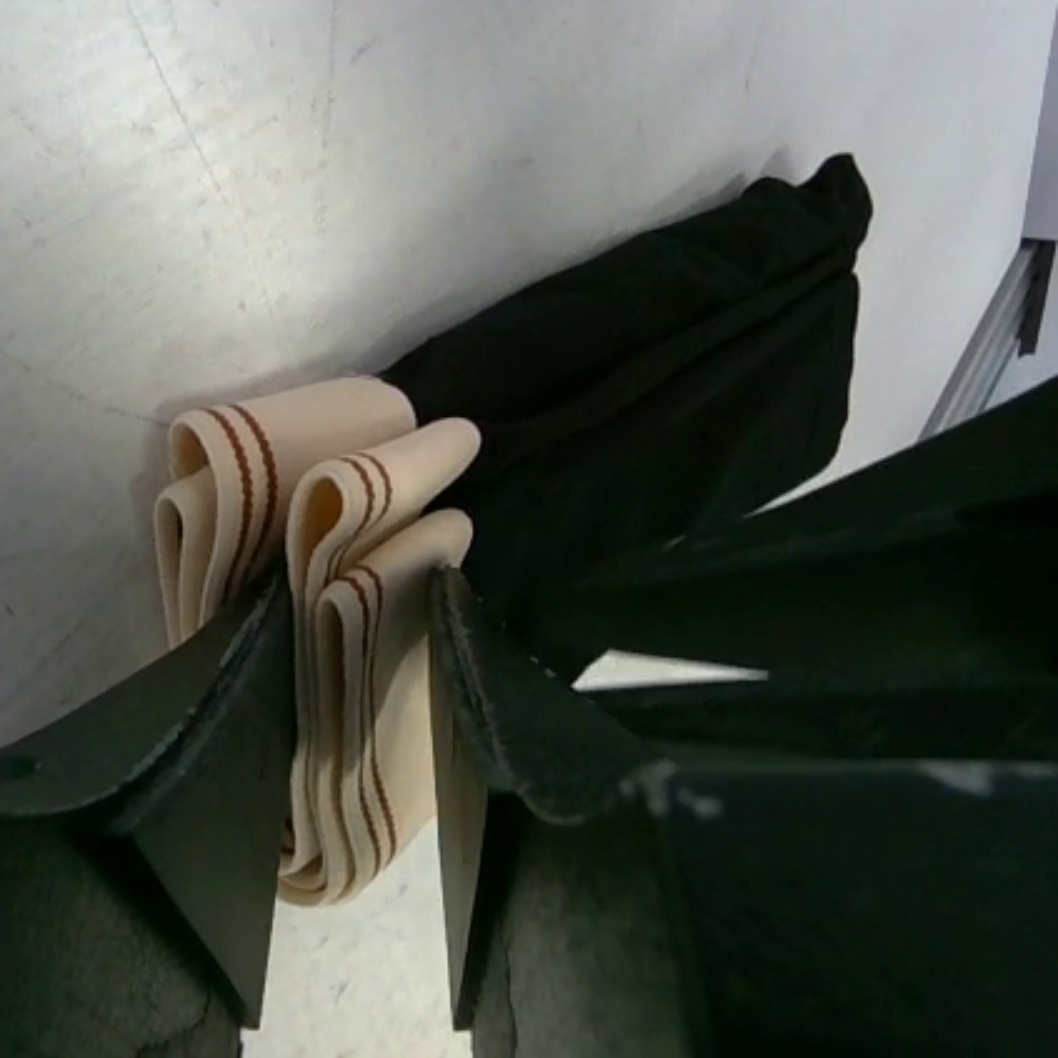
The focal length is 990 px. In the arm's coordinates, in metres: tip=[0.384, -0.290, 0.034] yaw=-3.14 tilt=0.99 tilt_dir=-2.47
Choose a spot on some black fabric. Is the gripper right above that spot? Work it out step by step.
Black fabric: pixel (654, 388)
Going straight down, the gripper lands at: (369, 582)
Offset right in the image ≈ 0.103 m
Offset up in the image ≈ 0.008 m
Image right, in the arm's axes = (cos(yaw), sin(yaw)) = (cos(-3.14), sin(-3.14)) = (-1.000, -0.002)
Image up, in the arm's axes = (-sin(yaw), cos(yaw)) = (0.002, -1.000)
Move = offset right × image right + offset up × image up = 0.103 × (-1.000, -0.002) + 0.008 × (0.002, -1.000) = (-0.103, -0.008) m
Target = tip + move = (0.384, -0.290) + (-0.103, -0.008) = (0.281, -0.298) m
Distance to move = √((-0.103)² + (-0.008)²) = 0.103 m
Lined up (within 0.02 m)? 0.103 ≥ 0.02, so no
